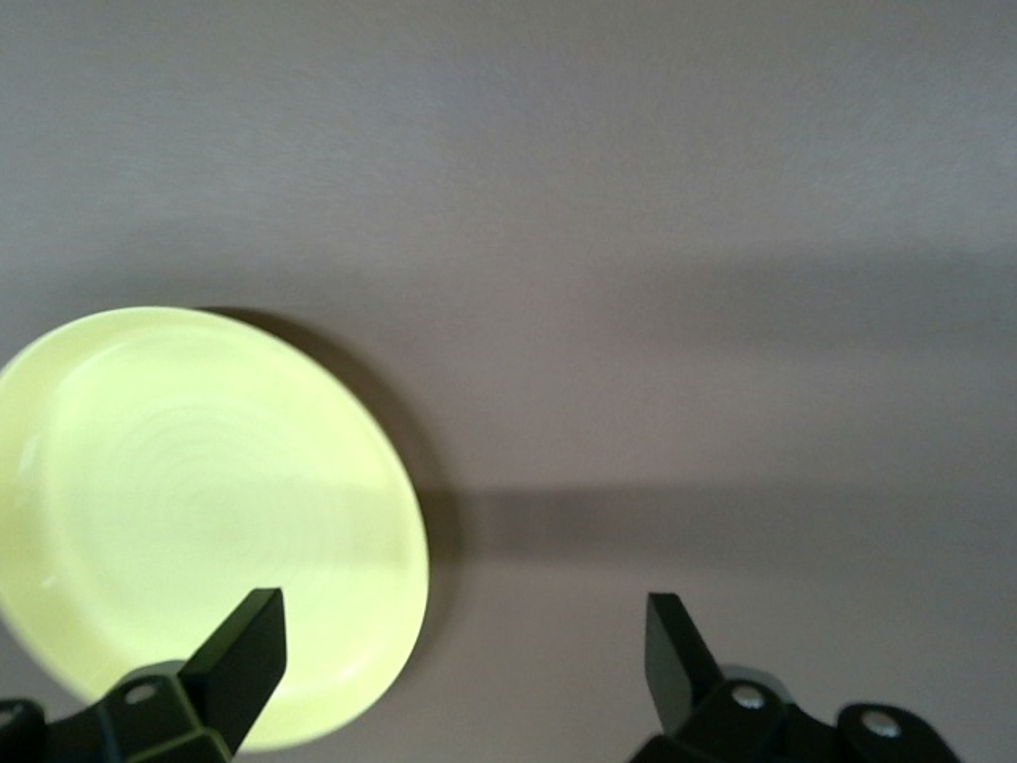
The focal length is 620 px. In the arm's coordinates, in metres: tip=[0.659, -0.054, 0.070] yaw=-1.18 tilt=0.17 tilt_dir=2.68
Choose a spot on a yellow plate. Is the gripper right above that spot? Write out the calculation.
Yellow plate: pixel (188, 464)
Spot straight below the gripper: (504, 503)
Offset right in the image ≈ -0.123 m
Offset up in the image ≈ 0.013 m
Image right, in the arm's axes = (cos(yaw), sin(yaw)) = (cos(-1.18), sin(-1.18)) = (0.381, -0.925)
Image up, in the arm's axes = (-sin(yaw), cos(yaw)) = (0.925, 0.381)
Move = offset right × image right + offset up × image up = -0.123 × (0.381, -0.925) + 0.013 × (0.925, 0.381) = (-0.035, 0.119) m
Goal = tip + move = (0.659, -0.054) + (-0.035, 0.119) = (0.624, 0.065) m
Length of the move = √((-0.035)² + 0.119²) = 0.124 m
Lined up (within 0.02 m)? 0.124 ≥ 0.02, so no
